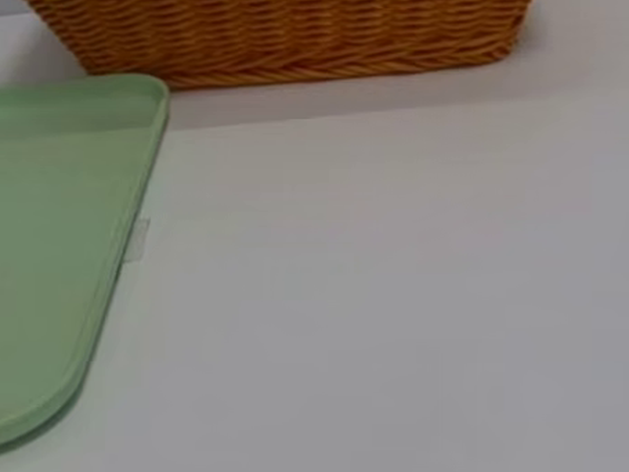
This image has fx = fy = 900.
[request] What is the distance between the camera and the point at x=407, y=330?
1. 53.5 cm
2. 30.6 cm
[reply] 2
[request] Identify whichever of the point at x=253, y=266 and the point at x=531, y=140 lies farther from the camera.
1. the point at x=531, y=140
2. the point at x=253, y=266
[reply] 1
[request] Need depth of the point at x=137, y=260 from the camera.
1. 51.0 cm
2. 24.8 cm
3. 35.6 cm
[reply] 3
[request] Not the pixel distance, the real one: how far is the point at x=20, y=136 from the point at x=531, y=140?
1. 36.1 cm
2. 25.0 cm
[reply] 2
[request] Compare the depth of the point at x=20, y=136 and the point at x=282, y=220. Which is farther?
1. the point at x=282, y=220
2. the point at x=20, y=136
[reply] 2
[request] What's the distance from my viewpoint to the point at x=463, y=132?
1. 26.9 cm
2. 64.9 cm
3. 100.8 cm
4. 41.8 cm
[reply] 4
